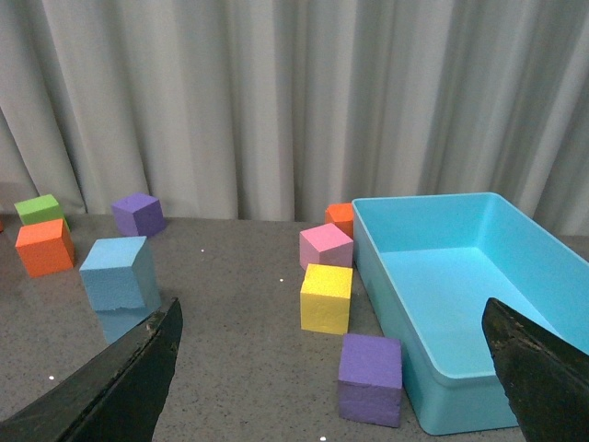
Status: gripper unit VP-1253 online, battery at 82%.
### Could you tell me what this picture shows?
A dark tabletop in front of a pale grey curtain holds a number of colourful blocks and an open light-blue bin, with dark gripper fingers visible at the lower edges.

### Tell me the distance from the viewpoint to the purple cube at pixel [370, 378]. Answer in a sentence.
I'd say 33.4 cm.

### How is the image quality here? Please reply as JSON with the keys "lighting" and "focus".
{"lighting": "bright and even", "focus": "mostly sharp"}

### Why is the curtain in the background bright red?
The curtain isn't red; it's a pale grey.

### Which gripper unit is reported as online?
VP-1253

